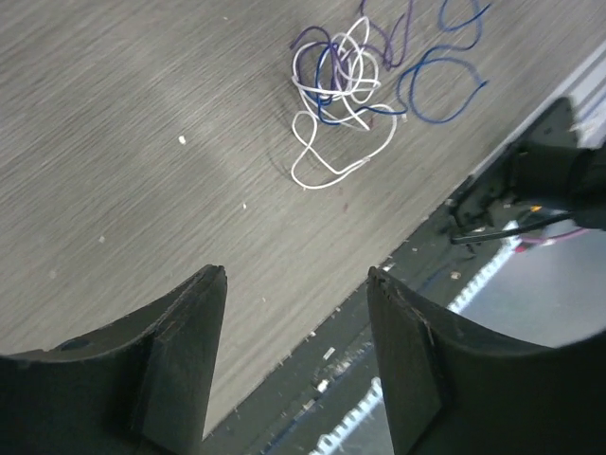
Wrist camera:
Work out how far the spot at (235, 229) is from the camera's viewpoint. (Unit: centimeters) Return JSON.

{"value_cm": 27.1}

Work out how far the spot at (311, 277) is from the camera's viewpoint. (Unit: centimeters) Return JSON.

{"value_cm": 31.2}

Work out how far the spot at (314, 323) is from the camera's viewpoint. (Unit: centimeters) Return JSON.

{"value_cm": 32.4}

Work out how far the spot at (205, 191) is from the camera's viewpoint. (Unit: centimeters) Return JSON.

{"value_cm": 25.4}

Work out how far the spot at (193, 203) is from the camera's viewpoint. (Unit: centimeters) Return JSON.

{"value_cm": 25.3}

